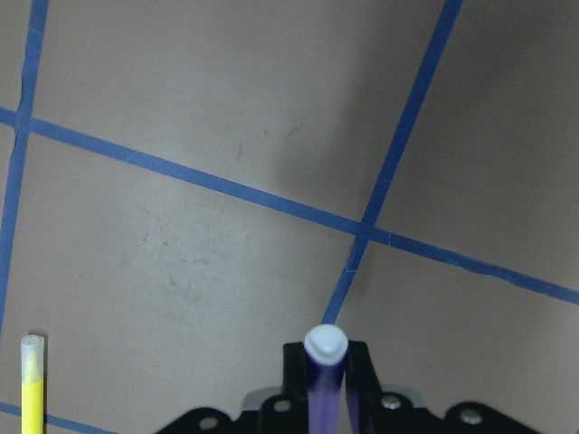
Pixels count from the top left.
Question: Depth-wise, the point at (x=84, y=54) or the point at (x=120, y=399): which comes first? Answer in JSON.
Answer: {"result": "point at (x=84, y=54)"}

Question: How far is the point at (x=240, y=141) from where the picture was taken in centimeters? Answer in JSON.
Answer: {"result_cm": 28.2}

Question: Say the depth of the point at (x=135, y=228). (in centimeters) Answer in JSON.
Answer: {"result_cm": 30.1}

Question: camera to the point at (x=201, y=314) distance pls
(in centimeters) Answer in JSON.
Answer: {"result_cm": 32.1}

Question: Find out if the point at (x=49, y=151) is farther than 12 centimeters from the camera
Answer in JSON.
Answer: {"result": true}

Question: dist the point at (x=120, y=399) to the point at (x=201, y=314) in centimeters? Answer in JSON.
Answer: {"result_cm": 10.7}

